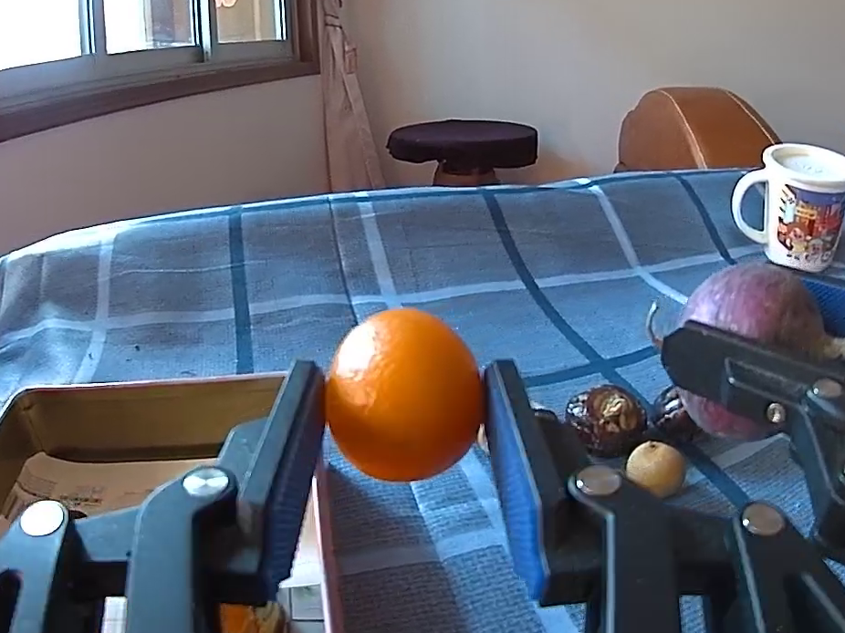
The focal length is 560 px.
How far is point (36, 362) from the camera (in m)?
0.31
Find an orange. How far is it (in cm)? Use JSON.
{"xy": [405, 390], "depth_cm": 10.6}
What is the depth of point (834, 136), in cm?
203.3
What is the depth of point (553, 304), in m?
0.38
